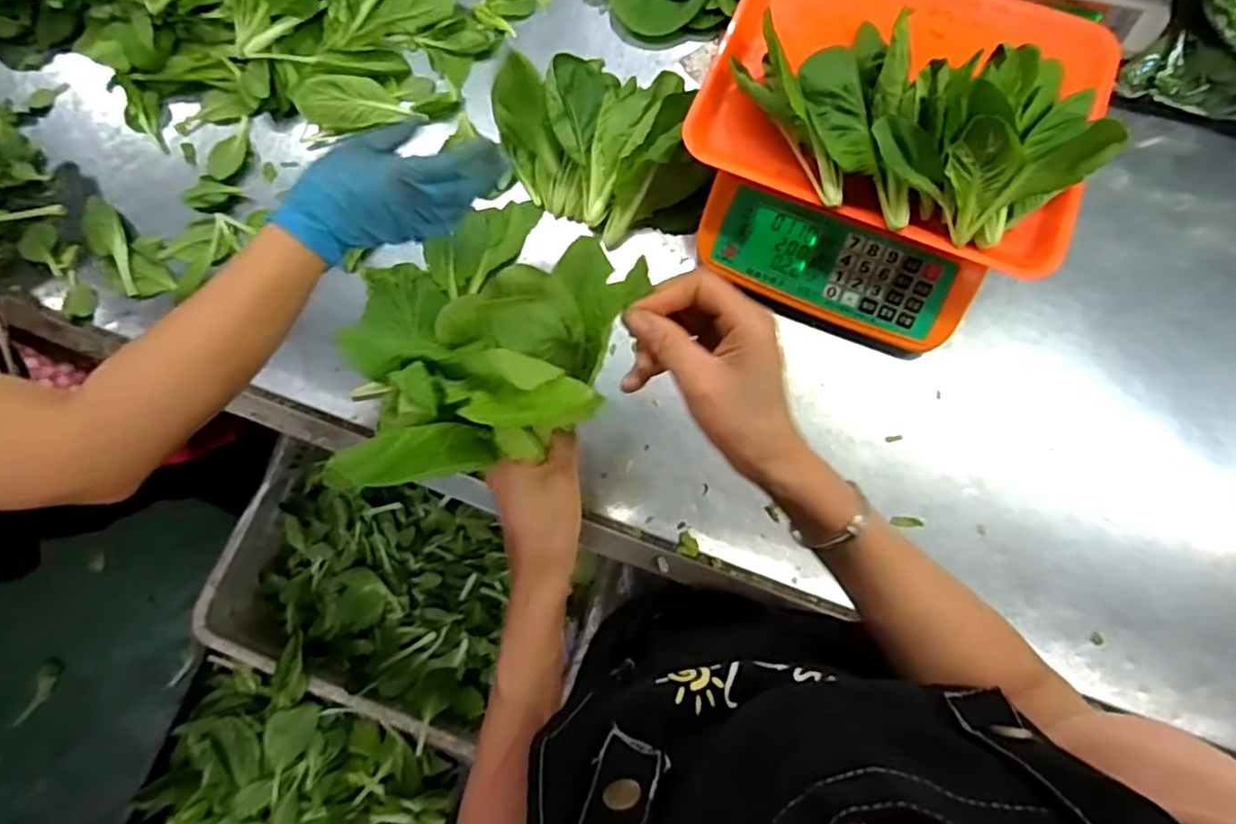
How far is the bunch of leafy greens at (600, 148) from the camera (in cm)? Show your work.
Edges: (513, 173), (710, 174)
Physical span ≈ 17.6 cm
Span in the image = √((710 − 513)² + (174 − 173)²) = 197 px
Focal length ≈ 660 px
Depth = focal length × physical span / span in the image = 660 × 17.6 / 197 = 59.0 cm
